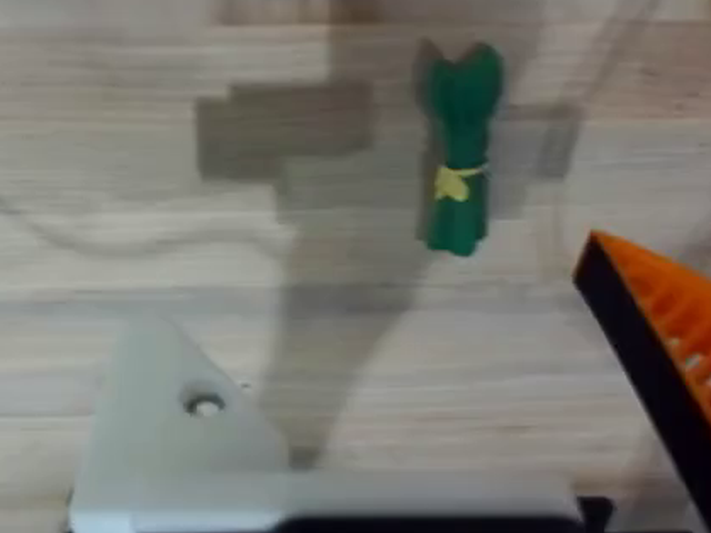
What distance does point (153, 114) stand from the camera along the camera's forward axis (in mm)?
291

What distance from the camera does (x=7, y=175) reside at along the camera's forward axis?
29.2 centimetres

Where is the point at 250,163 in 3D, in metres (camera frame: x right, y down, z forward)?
(-0.053, -0.051, 0.305)

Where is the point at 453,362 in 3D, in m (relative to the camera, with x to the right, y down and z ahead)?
(0.056, 0.055, 0.364)

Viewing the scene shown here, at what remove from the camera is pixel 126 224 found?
30.8cm

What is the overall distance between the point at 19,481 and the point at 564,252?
1.132 ft

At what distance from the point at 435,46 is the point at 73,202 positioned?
19.4 cm

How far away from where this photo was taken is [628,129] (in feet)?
1.06

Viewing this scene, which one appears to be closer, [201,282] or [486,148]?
[486,148]

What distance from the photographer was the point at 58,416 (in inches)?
13.58

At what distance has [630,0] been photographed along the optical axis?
0.30 metres

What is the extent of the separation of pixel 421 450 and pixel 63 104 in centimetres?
28.2

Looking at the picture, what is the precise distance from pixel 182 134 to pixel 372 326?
14.6 cm

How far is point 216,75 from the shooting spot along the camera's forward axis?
288 mm

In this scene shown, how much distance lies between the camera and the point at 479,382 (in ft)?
1.22

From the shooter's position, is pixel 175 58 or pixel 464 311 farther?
pixel 464 311

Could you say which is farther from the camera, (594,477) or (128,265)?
(594,477)

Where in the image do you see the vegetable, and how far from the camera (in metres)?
(459, 151), 0.291 metres
